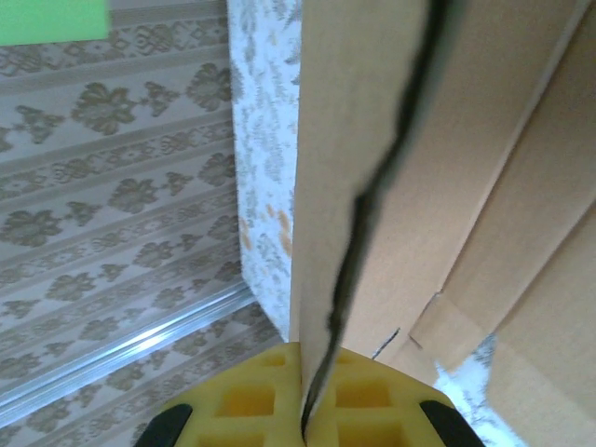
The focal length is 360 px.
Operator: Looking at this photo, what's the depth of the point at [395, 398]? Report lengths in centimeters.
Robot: 6.5 centimeters
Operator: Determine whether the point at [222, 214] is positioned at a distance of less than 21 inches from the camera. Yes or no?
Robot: No
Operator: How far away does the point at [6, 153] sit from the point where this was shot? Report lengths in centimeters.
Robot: 40.2 centimeters
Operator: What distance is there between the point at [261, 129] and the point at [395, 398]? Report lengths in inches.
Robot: 16.7 inches
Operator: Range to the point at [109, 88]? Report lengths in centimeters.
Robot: 41.8 centimeters
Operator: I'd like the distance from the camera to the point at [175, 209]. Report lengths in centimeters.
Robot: 59.5 centimeters
